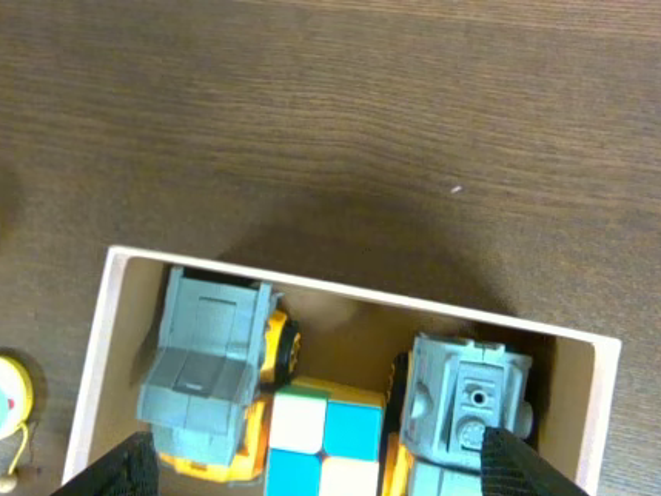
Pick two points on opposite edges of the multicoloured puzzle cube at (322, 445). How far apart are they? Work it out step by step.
Physical span ≈ 5.1 cm
Endpoints: (268, 439), (380, 453)
Apparent span = √((380 - 268)² + (453 - 439)²) = 113 px
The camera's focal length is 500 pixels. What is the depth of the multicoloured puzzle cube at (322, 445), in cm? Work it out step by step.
Distance from the camera = focal length × physical span / apparent span = 500 × 5.1 / 113 = 22.6 cm
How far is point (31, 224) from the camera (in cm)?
31.1
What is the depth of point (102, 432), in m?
0.20
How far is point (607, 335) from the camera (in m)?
0.26
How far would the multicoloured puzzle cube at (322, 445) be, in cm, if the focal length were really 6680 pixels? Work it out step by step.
Distance from the camera = focal length × physical span / apparent span = 6680 × 5.1 / 113 = 301.5 cm
